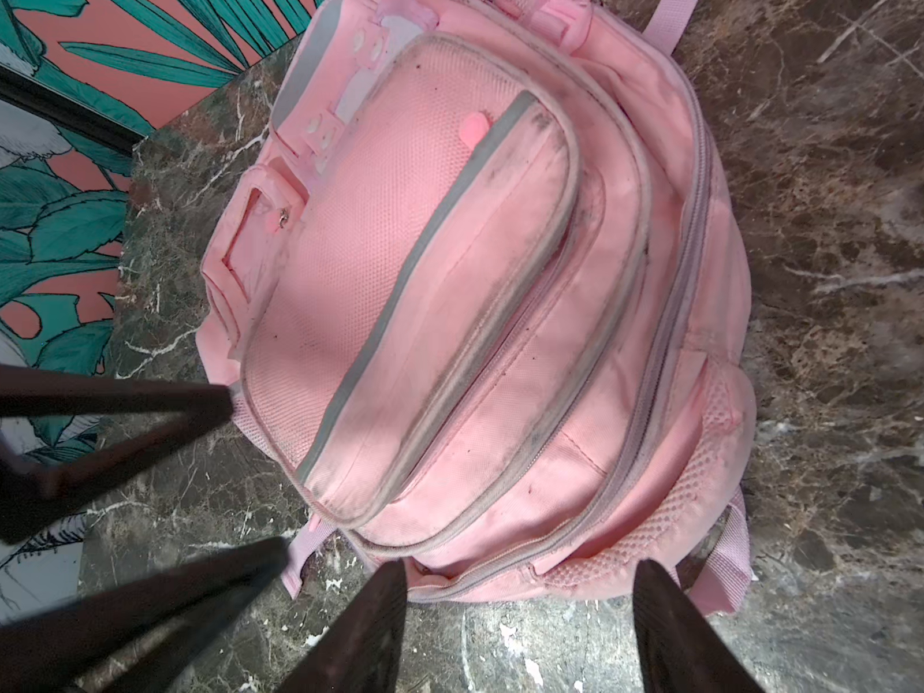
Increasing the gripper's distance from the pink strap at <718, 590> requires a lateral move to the left.
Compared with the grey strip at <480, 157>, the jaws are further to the right in the image.
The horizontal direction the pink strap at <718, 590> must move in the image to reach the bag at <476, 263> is left.
